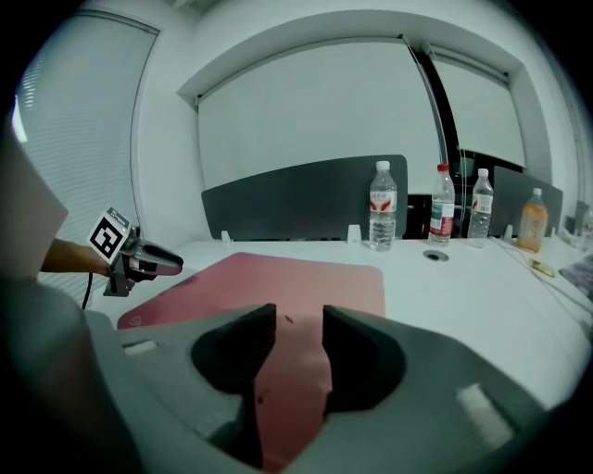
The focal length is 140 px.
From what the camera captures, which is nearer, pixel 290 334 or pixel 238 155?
pixel 290 334

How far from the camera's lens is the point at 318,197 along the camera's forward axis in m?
0.415

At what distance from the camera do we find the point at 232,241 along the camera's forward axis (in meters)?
0.609

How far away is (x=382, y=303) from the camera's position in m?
0.181

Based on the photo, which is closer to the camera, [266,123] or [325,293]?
[325,293]

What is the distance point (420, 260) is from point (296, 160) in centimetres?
58.4

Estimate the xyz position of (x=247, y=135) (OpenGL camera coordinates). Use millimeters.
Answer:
(-251, 514, -604)

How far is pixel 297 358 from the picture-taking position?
0.127 metres

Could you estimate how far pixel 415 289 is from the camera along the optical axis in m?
0.189

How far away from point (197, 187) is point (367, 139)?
0.982 metres

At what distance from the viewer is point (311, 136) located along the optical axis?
525 millimetres

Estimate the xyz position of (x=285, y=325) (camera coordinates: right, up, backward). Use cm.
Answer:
(-1.6, -12.4, -17.5)

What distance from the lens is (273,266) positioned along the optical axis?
13.61 inches

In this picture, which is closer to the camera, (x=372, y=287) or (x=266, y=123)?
(x=372, y=287)

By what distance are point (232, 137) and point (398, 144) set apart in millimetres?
807

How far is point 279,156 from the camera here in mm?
597

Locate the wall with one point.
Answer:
(170, 139)

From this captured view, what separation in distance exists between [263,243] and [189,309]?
36.0 cm
